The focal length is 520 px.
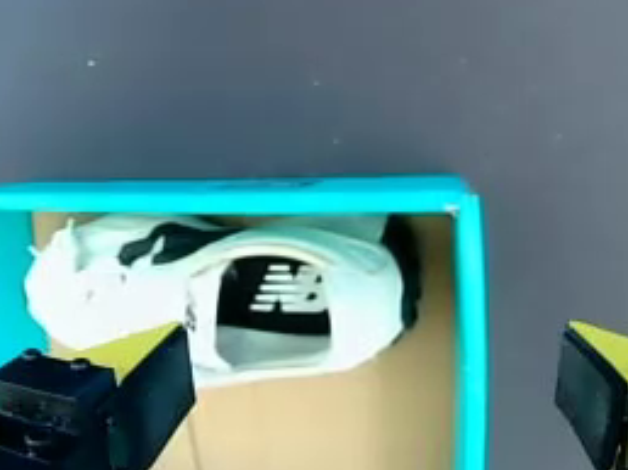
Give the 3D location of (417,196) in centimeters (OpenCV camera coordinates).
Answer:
(4.1, -1.5, 20.1)

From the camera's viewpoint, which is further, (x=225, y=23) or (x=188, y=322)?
(x=225, y=23)

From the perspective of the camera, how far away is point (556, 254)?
12.62 inches

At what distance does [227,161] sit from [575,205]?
24.4 cm

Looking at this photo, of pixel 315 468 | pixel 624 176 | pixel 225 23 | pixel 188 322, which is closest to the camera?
pixel 188 322

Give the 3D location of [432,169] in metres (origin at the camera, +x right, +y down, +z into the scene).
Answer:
(0.078, -0.043, 0.331)

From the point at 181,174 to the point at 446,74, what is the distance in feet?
0.671

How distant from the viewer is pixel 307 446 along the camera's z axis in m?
0.382

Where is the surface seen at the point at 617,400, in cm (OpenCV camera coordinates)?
(5.2, 3.2, 7.8)

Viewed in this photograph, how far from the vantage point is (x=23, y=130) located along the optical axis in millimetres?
414

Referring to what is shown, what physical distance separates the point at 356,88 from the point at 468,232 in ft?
0.567

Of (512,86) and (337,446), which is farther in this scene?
(337,446)

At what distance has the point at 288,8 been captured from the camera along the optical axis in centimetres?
33.8

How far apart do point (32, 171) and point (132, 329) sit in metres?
0.212

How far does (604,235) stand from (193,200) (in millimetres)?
264

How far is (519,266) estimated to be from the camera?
0.328 m

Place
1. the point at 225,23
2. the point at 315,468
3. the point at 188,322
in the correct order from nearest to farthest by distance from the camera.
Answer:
the point at 188,322 < the point at 225,23 < the point at 315,468

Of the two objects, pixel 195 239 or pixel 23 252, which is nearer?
pixel 195 239

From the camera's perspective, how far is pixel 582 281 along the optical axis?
0.319 metres

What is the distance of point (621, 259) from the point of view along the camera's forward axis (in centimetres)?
31.0

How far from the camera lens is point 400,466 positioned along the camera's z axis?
36.6 centimetres

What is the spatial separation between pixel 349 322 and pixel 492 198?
143 millimetres

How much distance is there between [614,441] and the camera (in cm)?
7.8
